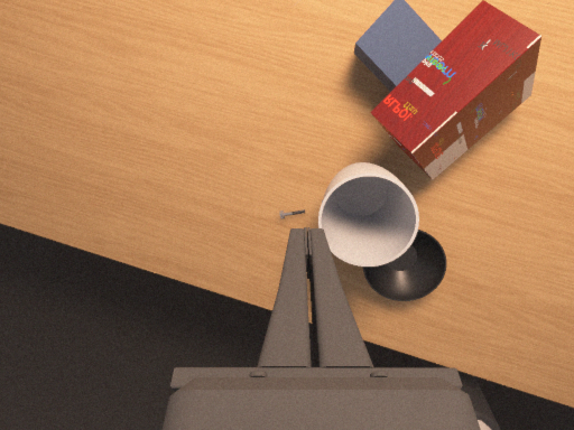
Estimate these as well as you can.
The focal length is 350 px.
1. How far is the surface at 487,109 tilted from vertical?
33 degrees.
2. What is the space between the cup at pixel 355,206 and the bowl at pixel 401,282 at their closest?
12 mm.
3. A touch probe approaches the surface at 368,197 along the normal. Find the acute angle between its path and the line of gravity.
0 degrees.
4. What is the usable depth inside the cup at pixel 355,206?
103 mm.
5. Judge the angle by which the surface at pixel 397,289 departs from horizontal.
47 degrees.
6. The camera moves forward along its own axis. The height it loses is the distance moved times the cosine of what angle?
19 degrees.
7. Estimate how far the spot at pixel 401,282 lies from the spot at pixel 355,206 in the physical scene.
98 mm.
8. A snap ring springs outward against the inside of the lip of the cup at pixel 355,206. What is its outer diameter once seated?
69 mm.
